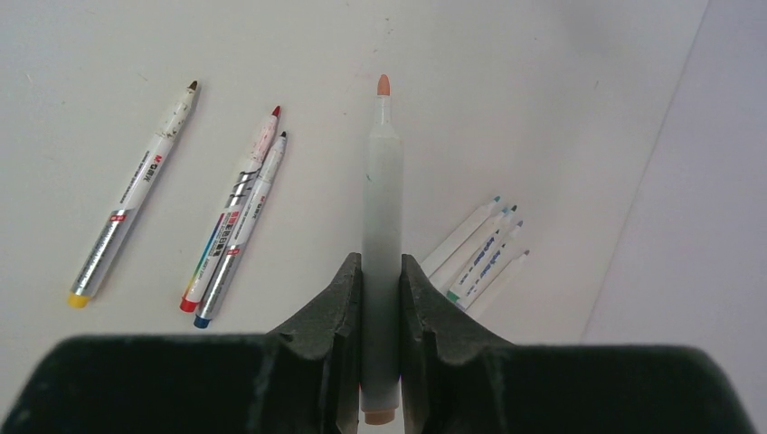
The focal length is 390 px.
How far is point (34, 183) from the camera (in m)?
0.185
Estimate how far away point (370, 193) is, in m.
0.117
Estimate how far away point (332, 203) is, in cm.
27.5
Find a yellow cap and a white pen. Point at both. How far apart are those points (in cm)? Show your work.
Yellow cap: at (78, 300), depth ~ 20.4 cm
White pen: at (120, 219), depth ~ 20.2 cm
Difference across the image ~ 4.9 cm
Depth difference = 20.4 - 20.2 = 0.2 cm
Distance = sqrt(difference across the image**2 + depth difference**2) = sqrt(4.9**2 + 0.2**2) = 4.9 cm
